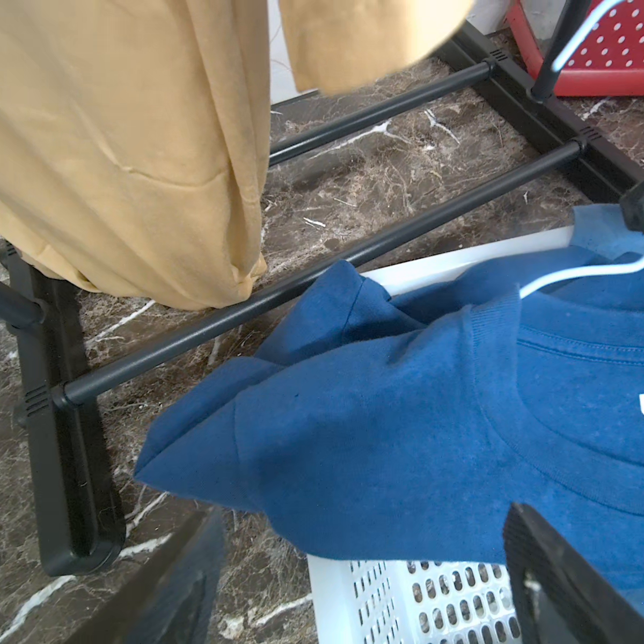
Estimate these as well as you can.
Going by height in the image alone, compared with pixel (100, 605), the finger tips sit higher.
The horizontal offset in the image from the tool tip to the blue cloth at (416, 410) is 2.5 cm right.
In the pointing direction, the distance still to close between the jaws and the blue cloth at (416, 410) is 7.3 cm.
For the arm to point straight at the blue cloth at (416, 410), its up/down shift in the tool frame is 2.5 cm down.
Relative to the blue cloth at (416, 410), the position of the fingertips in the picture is lower.
